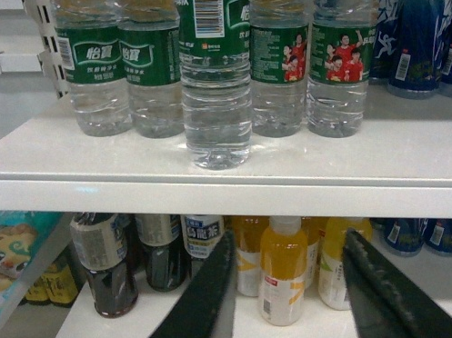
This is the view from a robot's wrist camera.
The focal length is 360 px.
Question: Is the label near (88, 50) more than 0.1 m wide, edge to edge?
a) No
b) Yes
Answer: a) No

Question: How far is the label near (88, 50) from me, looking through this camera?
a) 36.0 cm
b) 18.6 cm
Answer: a) 36.0 cm

